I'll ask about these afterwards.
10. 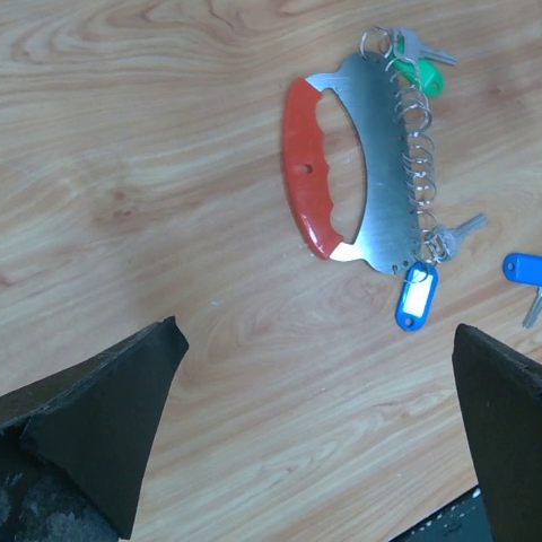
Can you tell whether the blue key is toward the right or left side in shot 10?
Right.
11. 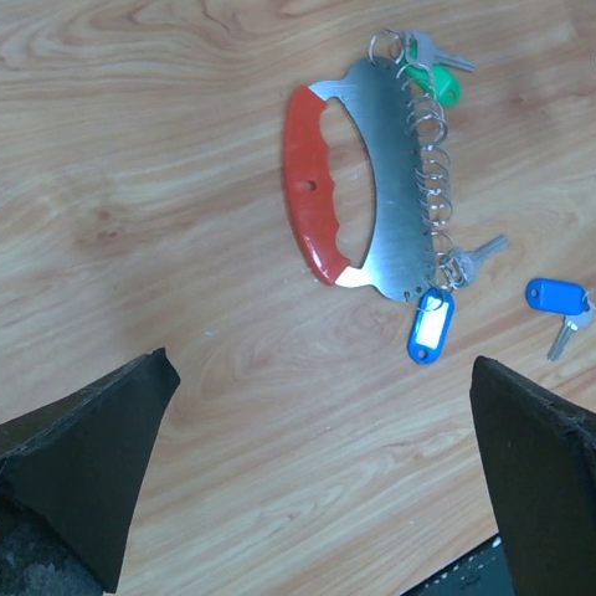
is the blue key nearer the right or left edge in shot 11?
Right.
